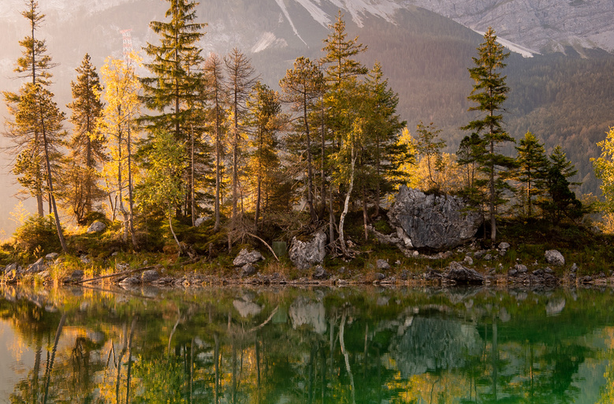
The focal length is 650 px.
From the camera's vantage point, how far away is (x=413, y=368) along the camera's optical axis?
18.9 metres

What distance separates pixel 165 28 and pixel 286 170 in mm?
15771

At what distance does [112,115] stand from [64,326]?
28.5 m

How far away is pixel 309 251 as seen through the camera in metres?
54.1

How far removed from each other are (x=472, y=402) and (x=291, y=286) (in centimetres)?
3556

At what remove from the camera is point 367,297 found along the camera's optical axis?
4098cm

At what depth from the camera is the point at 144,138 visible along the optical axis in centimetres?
5825

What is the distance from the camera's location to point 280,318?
30278mm

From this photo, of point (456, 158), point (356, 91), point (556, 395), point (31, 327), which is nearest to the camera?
point (556, 395)

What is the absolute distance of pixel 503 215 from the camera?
59.9 m

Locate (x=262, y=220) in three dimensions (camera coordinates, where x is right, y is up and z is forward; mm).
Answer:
(-3786, -1615, 56762)

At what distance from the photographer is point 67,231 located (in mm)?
58639

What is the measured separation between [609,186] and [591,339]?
46.1 metres

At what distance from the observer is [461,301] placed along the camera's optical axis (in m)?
39.5

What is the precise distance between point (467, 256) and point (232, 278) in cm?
1986

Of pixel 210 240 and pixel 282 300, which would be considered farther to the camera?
pixel 210 240

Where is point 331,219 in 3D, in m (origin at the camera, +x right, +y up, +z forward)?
(2.12, -1.48, 53.88)

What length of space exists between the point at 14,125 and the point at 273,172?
830 inches

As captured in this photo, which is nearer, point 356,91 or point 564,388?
point 564,388

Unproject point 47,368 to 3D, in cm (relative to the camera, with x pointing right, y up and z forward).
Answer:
(-699, -453, 1822)

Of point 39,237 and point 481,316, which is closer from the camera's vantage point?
point 481,316

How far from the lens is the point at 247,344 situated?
74.5ft

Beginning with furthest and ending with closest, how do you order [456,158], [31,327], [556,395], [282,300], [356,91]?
[456,158] > [356,91] > [282,300] > [31,327] > [556,395]
